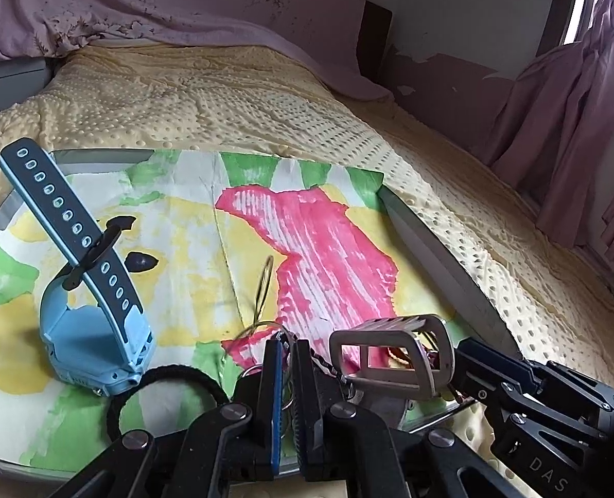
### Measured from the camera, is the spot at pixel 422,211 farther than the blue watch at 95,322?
Yes

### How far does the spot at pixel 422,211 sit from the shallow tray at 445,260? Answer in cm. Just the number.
13.5

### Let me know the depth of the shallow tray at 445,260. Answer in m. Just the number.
0.271

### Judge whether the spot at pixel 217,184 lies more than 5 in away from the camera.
Yes

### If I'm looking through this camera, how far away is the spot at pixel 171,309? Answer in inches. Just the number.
6.5

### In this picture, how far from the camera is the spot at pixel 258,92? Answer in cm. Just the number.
67.8

